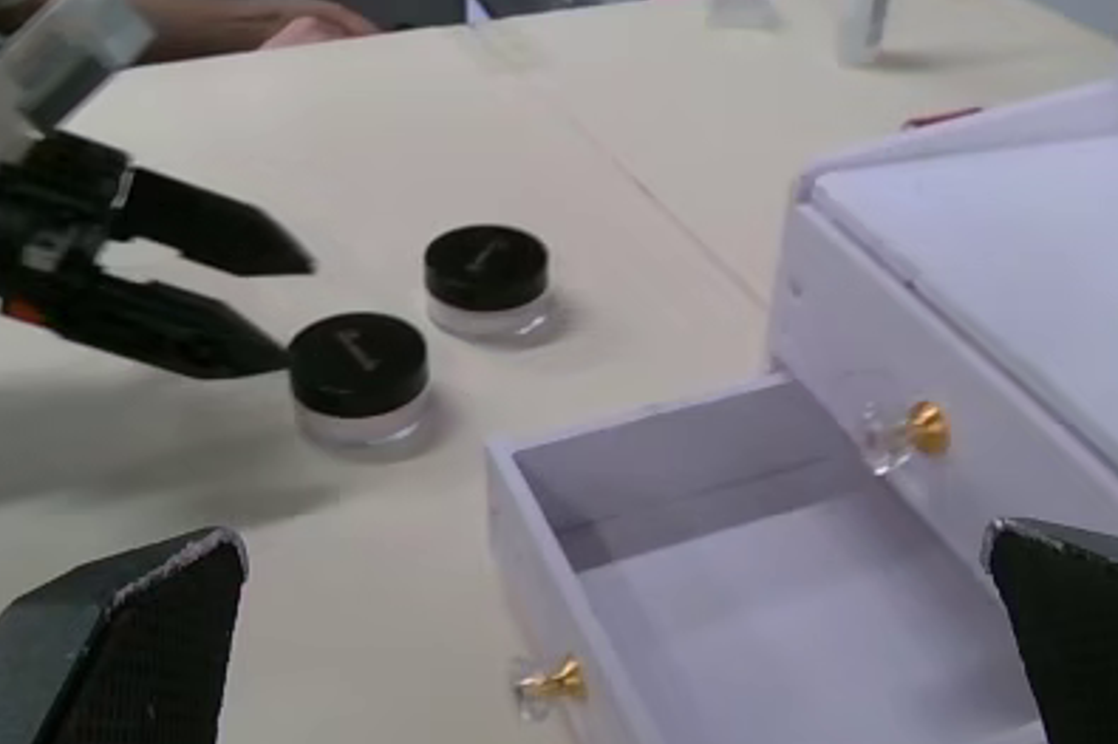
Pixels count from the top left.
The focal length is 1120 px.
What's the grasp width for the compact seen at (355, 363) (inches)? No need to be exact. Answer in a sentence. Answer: For the compact seen at (355, 363), the width is 2 inches.
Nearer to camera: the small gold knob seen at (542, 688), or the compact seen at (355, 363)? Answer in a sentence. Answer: When the small gold knob seen at (542, 688) and the compact seen at (355, 363) are compared by distance to the camera, the closer is the small gold knob.
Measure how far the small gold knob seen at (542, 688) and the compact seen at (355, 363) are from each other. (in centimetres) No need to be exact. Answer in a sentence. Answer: The vector from the small gold knob seen at (542, 688) to the compact seen at (355, 363) has a length of 18 centimetres.
